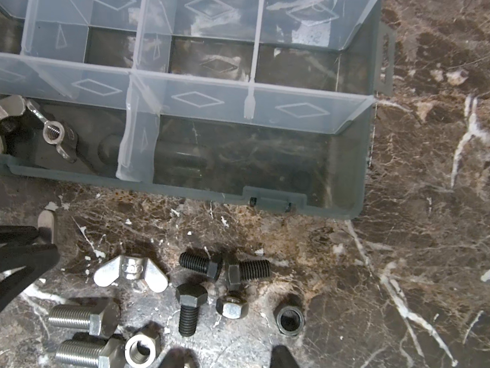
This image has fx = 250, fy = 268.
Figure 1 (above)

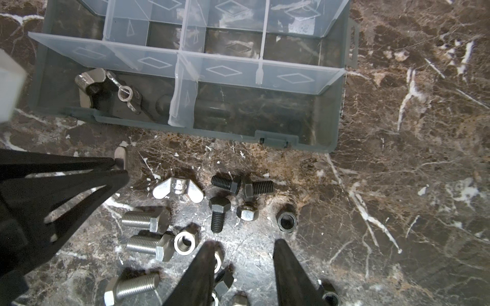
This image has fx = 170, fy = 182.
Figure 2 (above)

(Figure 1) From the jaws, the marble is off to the right as seen in the photo.
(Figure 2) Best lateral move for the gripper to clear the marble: left.
